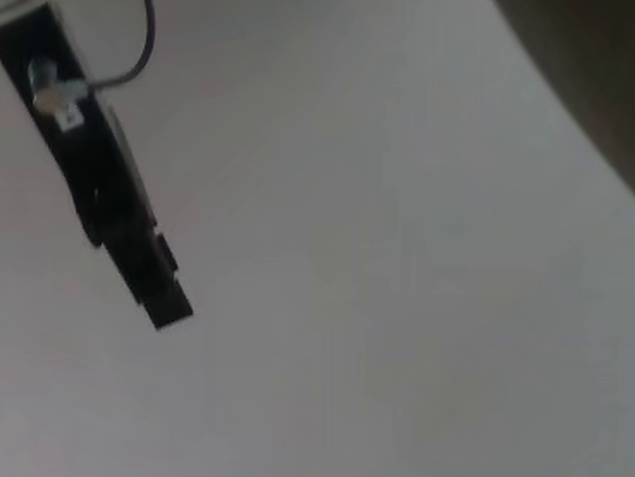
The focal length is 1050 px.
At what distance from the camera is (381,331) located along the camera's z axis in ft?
1.918

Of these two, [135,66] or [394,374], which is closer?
[394,374]

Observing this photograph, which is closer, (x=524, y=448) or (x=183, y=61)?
(x=524, y=448)

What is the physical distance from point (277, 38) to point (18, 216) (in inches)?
8.24

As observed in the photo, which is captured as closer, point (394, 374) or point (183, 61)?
point (394, 374)

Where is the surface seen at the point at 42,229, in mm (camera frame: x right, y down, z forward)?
(-183, -6, 690)

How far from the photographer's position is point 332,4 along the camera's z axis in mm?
673

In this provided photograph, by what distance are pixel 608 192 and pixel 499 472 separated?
159mm

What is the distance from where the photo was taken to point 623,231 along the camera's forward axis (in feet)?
1.831

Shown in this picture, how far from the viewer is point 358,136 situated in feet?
2.079

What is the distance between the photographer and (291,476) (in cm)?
57.3

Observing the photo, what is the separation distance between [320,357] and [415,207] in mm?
101

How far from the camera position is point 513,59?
2.020 feet

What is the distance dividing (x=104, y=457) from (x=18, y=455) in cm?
6.2

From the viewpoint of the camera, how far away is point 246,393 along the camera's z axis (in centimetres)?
59.9

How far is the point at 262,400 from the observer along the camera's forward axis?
594 mm

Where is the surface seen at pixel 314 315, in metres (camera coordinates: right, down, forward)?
(-0.002, 0.045, 0.602)

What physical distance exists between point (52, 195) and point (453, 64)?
275mm

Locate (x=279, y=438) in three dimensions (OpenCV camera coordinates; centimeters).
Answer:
(-2.1, 11.2, 58.3)

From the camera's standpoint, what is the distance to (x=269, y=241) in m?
0.630
